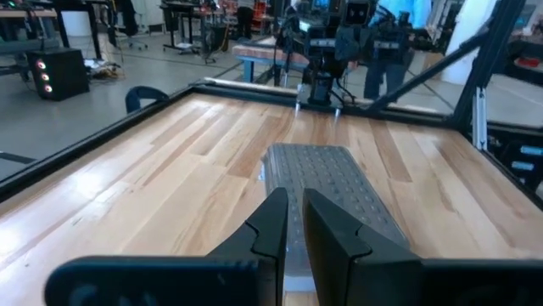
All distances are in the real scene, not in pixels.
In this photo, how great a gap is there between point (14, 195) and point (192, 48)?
4513 millimetres

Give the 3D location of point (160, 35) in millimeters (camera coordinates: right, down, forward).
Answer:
(-1978, -2107, 4781)

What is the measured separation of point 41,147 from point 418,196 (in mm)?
2474

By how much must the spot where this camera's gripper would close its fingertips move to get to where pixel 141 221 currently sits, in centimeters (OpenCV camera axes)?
(-17.2, 6.1, 22.5)

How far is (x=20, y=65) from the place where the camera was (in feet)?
9.400

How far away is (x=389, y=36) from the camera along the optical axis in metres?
0.535

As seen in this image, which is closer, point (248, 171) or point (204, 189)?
point (204, 189)

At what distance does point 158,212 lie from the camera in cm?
34.9

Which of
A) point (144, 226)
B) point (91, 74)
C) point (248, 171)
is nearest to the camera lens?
point (144, 226)

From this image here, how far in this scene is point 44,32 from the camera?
3.058 m

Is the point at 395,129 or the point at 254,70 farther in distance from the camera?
the point at 254,70

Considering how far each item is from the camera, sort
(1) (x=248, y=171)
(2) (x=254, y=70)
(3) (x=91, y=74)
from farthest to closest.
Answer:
(3) (x=91, y=74), (2) (x=254, y=70), (1) (x=248, y=171)

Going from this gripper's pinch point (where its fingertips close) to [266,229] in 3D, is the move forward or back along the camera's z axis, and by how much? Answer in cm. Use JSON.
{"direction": "back", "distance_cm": 3.9}

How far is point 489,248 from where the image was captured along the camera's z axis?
0.331m

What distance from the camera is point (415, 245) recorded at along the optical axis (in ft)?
1.076

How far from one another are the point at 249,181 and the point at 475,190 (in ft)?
1.205

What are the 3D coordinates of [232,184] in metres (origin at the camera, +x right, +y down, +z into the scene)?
(-0.061, 0.044, 0.413)

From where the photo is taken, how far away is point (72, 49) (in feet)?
9.226

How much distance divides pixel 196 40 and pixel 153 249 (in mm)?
4781

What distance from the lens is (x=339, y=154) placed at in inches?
15.04

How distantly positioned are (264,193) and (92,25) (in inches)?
164.45

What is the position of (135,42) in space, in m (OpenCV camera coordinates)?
(-2.295, -1.868, 4.519)

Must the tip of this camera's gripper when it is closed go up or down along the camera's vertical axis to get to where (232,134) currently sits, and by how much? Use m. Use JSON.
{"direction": "up", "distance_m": 0.062}

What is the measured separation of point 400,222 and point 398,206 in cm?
3.2

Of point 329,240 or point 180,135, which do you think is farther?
point 180,135

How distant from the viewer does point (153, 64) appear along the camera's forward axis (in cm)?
433.0

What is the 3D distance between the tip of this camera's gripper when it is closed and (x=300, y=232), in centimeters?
15.2
